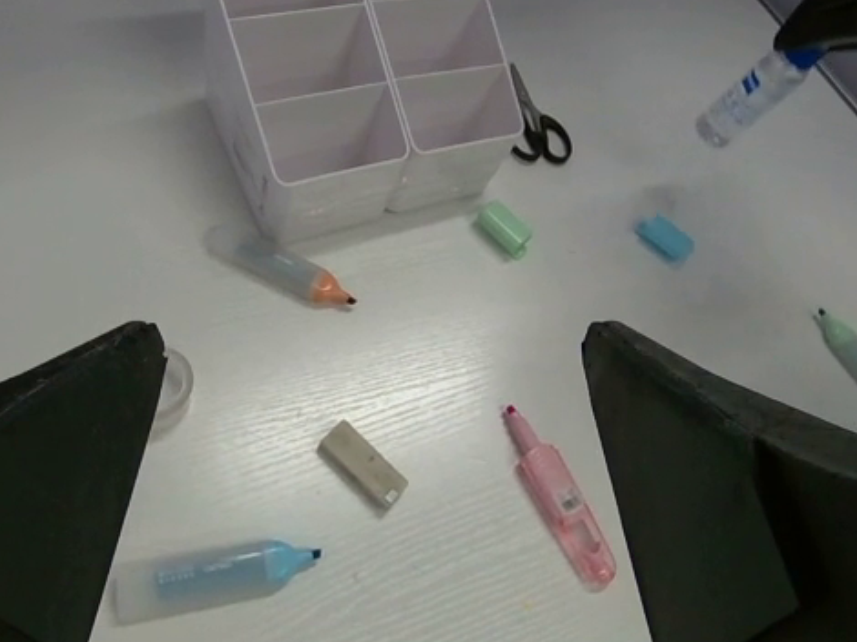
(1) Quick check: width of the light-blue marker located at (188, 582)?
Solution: 2.6 centimeters.
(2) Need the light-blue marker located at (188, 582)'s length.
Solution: 10.2 centimeters.
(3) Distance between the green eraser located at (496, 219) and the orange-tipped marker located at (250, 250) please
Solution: 18.0 centimeters.
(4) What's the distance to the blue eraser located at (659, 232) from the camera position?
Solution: 56.5 centimeters.
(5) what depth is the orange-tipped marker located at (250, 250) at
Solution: 46.9 centimeters.
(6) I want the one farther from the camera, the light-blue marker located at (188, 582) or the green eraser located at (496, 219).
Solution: The green eraser.
